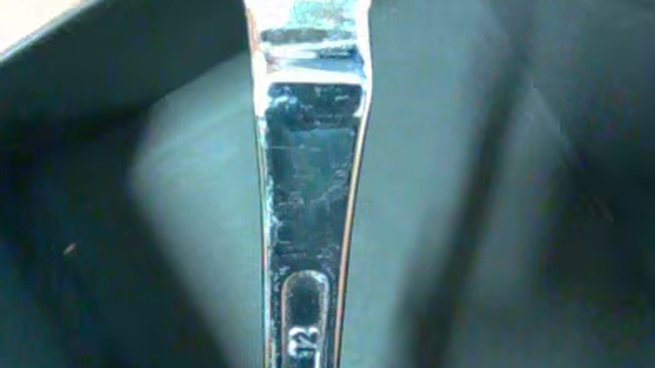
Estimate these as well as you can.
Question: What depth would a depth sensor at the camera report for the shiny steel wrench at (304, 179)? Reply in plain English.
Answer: Maybe 6.2 cm.

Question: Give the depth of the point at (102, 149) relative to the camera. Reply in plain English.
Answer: 18.5 cm or so.

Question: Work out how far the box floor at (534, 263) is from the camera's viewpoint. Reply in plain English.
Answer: 20.1 cm from the camera.

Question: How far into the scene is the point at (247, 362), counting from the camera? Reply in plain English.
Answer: 18.3 cm, roughly.

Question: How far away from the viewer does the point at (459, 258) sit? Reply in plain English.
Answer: Somewhere near 19.8 cm.

